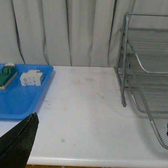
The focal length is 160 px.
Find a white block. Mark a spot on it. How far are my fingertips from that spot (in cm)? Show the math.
Where the fingertips would meet: at (99, 115), depth: about 10.2 cm
White block: at (32, 78), depth: about 57.4 cm
Forward = object depth - fingertip depth = 57.4 - 10.2 = 47.2 cm
Right of the fingertips: about -20.2 cm
Down from the fingertips: about -3.4 cm
Total distance = sqrt(forward^2 + right^2 + down^2) = sqrt(47.2^2 + (-20.2)^2 + (-3.4)^2) = 51.5 cm
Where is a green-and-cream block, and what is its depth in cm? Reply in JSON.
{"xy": [4, 75], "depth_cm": 59.0}
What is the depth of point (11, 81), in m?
0.62
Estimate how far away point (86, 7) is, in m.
0.60
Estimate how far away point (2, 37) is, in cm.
67.4
